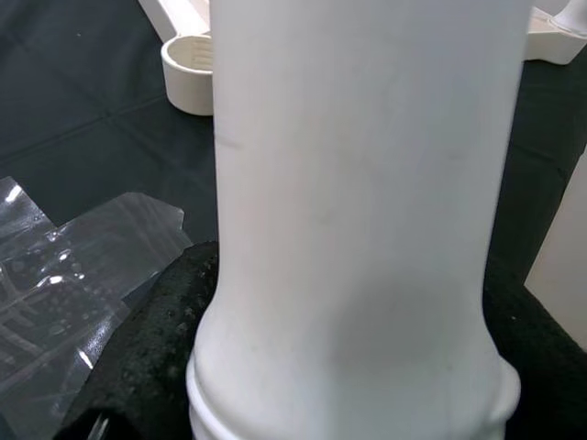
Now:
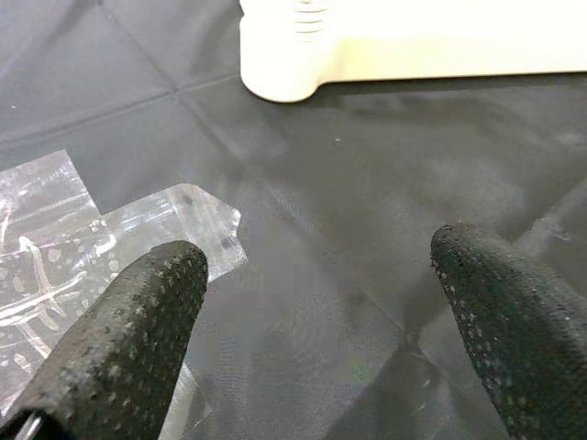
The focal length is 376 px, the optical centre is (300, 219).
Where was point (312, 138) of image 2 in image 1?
hidden
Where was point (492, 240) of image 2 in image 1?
moved
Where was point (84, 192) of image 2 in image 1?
[36, 210]
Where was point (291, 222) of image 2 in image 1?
hidden
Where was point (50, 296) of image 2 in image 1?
[21, 300]
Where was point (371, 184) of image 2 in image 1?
hidden
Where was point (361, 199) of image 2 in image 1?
hidden
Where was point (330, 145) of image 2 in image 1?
hidden
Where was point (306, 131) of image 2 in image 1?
hidden
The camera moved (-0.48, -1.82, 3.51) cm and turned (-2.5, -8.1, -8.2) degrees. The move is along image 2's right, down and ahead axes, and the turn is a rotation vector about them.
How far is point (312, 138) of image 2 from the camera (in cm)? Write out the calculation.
Match in image 1: hidden, so can't triangulate
Depth ≈ 21.5 cm
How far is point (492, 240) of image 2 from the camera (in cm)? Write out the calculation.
Match in image 1: it moved, so can't triangulate
Depth ≈ 8.2 cm
